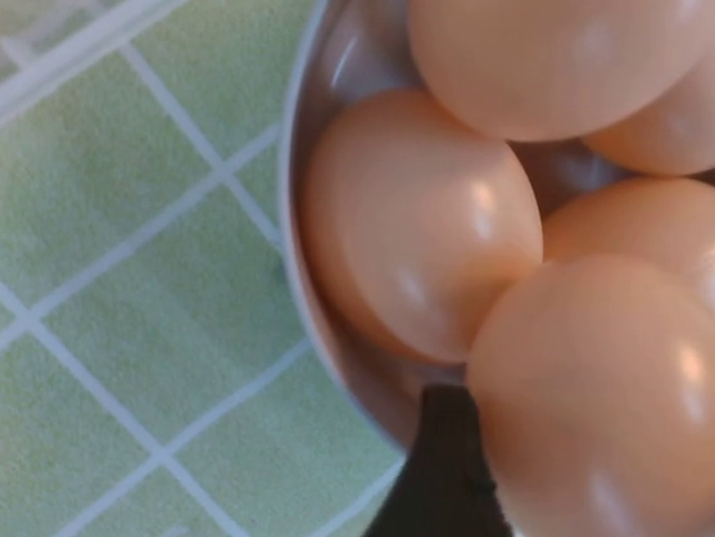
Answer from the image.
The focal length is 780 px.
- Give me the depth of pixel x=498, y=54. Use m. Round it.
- 0.11 metres
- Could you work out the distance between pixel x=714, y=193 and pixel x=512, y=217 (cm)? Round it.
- 4 centimetres
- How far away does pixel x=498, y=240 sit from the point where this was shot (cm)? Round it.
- 13 centimetres
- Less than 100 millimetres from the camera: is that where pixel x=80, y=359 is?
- Nope
